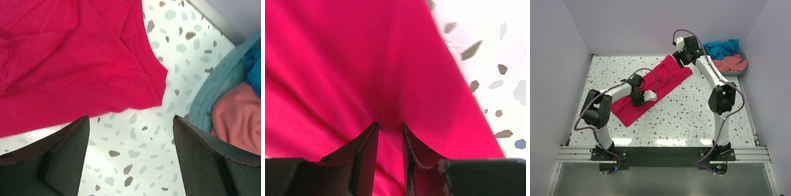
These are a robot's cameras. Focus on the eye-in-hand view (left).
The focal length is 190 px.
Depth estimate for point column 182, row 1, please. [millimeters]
320 millimeters
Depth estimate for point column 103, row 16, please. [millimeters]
280 millimeters
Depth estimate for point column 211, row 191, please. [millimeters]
77 millimeters
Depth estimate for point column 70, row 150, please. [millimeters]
103 millimeters
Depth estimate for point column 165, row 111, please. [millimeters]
341 millimeters
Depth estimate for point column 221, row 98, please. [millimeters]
352 millimeters
